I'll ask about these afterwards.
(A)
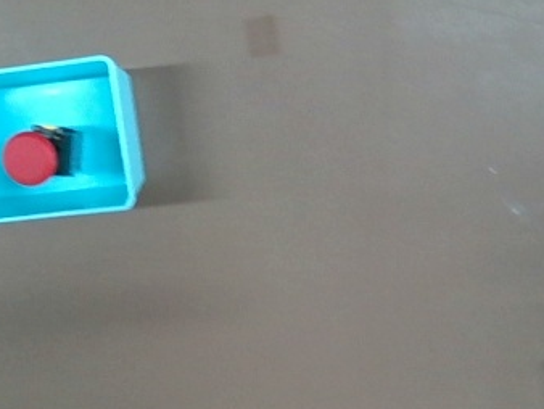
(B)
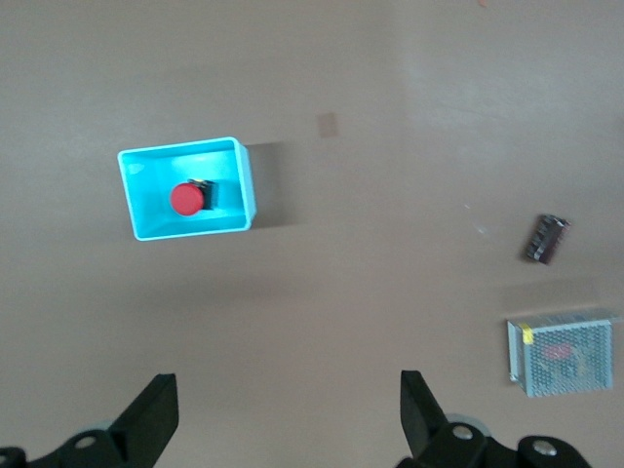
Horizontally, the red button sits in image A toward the left.
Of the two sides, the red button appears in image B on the left.
